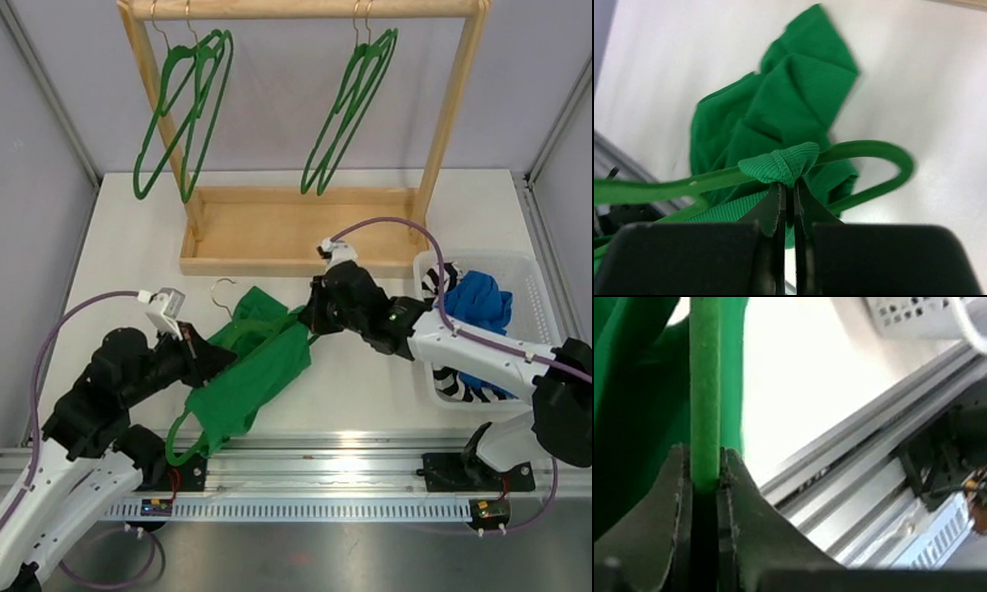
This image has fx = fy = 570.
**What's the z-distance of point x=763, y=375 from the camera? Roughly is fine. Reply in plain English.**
44 cm.

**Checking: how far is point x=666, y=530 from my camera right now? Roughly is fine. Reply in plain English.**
Somewhere near 9 cm.

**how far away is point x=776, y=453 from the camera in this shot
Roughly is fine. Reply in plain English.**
44 cm from the camera.

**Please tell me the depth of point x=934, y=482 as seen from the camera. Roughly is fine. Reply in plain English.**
Around 56 cm.

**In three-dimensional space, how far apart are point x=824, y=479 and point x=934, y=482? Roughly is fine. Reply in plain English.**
Estimated: 14 cm.

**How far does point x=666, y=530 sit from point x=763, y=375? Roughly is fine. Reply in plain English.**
Around 36 cm, point to point.

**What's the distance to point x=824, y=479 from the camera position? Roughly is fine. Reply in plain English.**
Looks like 48 cm.

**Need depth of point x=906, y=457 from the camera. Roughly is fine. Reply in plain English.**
That's 54 cm.

